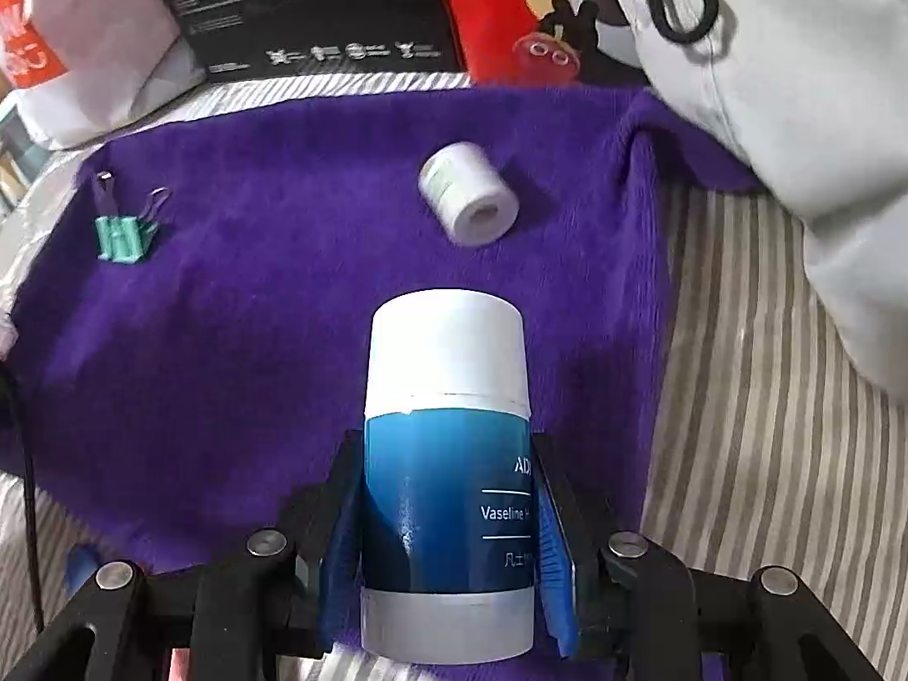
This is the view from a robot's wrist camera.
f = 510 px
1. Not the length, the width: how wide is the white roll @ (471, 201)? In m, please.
0.028 metres
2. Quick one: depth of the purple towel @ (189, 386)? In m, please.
0.204 metres
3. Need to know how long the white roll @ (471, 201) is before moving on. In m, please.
0.042 metres
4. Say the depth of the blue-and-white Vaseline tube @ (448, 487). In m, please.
0.091 metres
